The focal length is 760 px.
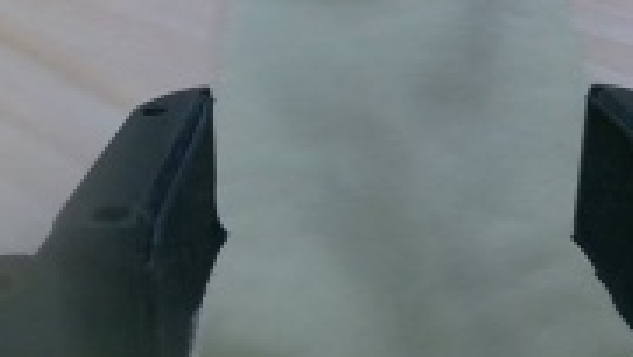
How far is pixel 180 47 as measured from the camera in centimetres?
16.3

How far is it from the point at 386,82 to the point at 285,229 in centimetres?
3.9

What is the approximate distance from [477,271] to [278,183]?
0.04 m

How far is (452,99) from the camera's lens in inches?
6.17

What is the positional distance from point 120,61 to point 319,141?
0.155 feet

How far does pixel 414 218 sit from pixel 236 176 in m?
0.04

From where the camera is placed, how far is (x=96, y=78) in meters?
0.16

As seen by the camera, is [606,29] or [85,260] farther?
[606,29]

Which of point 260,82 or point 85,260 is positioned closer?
point 85,260

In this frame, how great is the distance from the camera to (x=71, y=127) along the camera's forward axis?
0.508ft

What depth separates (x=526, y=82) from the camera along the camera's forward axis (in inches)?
6.23

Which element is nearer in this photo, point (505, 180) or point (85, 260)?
point (85, 260)

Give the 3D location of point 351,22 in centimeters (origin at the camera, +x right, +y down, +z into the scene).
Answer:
(0.8, -3.5, 16.6)

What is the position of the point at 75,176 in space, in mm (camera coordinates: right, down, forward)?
(-47, -1, 150)

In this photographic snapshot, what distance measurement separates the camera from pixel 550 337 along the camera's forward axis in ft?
0.44

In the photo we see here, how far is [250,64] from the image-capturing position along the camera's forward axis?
0.529ft

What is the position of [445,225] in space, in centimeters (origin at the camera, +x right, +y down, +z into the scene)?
(2.4, 0.9, 14.4)

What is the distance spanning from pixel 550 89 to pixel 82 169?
3.81 inches

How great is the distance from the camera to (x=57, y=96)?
15.8cm

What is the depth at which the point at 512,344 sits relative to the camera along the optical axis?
0.13 metres

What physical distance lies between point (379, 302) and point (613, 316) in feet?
0.14
